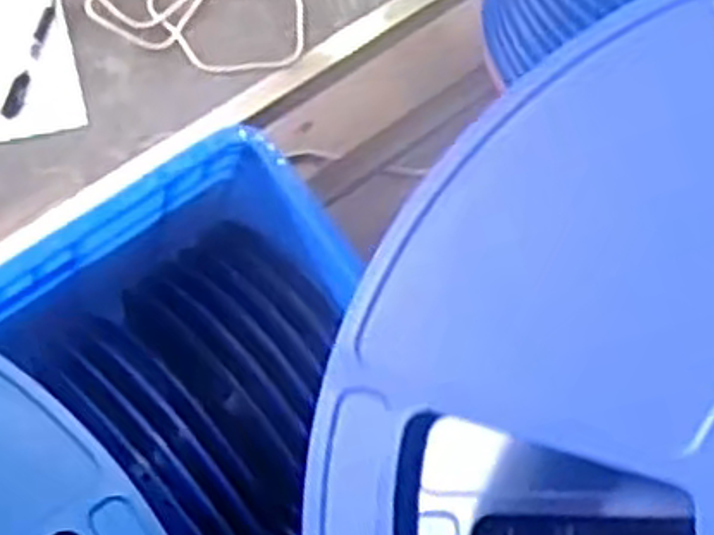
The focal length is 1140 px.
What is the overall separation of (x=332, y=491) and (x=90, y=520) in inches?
3.48

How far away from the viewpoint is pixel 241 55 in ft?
3.444

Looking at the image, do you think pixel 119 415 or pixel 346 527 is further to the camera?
pixel 119 415

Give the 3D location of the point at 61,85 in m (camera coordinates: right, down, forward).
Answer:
(-0.267, -0.165, 1.012)

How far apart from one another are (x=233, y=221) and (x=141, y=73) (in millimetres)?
157

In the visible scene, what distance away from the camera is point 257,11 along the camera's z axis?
1.071m

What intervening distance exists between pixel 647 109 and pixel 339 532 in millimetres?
153

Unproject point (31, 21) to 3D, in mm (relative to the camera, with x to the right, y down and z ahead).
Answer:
(-299, -227, 1033)

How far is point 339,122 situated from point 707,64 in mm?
1227

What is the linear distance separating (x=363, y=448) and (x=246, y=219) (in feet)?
2.289

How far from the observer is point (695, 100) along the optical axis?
0.329 meters

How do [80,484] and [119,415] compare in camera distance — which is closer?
[80,484]

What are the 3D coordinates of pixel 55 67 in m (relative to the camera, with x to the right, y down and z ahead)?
(-0.273, -0.181, 1.017)

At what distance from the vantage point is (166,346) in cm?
97.8

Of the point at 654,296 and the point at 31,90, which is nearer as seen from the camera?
the point at 654,296

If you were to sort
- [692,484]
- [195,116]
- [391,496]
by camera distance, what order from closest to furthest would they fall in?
[692,484] → [391,496] → [195,116]

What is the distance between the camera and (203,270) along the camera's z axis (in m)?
1.031

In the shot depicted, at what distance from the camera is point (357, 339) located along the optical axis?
0.360m

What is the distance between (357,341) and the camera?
360mm

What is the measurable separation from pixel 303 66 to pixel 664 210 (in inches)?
30.21

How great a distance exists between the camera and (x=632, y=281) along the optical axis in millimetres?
326

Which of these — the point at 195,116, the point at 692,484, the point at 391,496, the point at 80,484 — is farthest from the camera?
the point at 195,116

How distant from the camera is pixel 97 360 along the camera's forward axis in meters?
0.952
